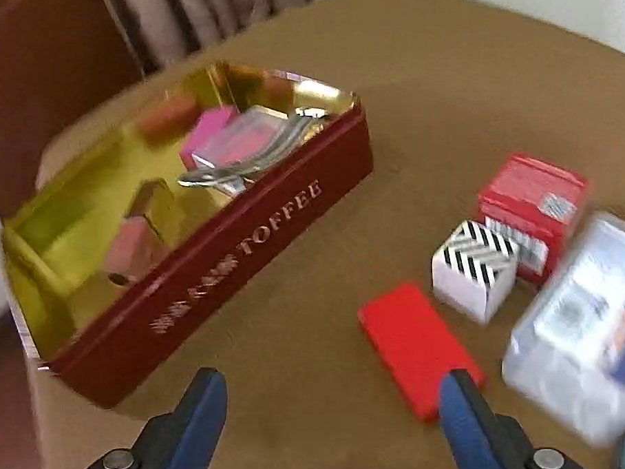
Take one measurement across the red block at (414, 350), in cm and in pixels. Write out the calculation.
True size ≈ 3.3 cm
Endpoints: (388, 370), (448, 326)
Size in the image = √((448 − 388)² + (370 − 326)²) = 74 px
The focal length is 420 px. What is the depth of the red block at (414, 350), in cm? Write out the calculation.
Depth = focal length × true size ÷ size in the image = 420 × 3.3 ÷ 74 = 18.7 cm
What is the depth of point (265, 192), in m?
0.234
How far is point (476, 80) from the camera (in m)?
0.352
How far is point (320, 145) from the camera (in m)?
0.250
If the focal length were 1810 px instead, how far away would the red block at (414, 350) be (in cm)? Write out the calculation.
Depth = focal length × true size ÷ size in the image = 1810 × 3.3 ÷ 74 = 80.7 cm
